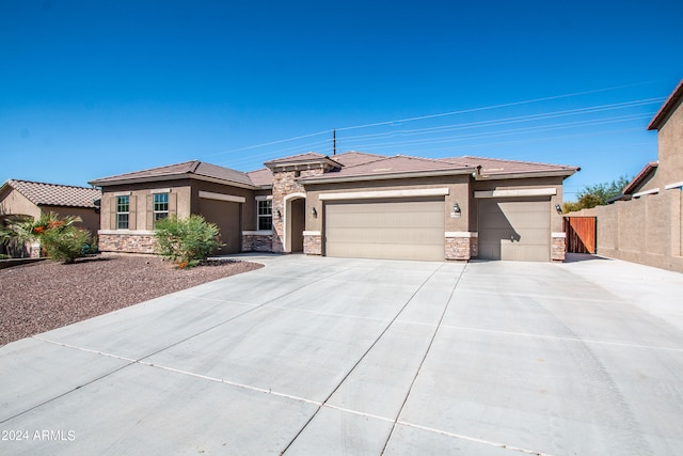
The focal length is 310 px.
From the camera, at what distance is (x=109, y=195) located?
15.6m

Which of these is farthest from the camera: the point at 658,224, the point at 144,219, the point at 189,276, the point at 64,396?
the point at 144,219

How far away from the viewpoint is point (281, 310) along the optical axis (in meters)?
5.66

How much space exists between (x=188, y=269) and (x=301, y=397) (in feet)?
27.2

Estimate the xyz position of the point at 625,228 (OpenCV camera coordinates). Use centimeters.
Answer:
(1185, 0, 1298)

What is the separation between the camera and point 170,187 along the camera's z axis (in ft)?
45.7

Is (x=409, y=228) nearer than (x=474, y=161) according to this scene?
Yes

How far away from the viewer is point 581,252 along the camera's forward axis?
661 inches

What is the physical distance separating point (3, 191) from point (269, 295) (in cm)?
2240

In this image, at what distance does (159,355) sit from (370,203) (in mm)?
10032

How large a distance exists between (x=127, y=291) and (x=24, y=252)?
16271 millimetres

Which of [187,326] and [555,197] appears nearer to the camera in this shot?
[187,326]

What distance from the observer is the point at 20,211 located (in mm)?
17516

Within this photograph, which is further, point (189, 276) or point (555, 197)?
point (555, 197)

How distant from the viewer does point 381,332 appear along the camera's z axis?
4.52 meters

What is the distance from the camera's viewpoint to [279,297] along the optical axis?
6516mm

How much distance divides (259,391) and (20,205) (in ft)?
74.6

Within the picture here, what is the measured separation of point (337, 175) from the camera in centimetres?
1314

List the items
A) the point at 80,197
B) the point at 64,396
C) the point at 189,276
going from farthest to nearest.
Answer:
the point at 80,197 > the point at 189,276 > the point at 64,396

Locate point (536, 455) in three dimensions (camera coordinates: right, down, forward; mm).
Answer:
(1362, 1589, 2180)

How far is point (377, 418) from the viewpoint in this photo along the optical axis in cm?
261

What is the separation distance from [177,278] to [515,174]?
40.5 feet

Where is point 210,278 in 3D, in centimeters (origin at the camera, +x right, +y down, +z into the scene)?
(-355, 136, 848)
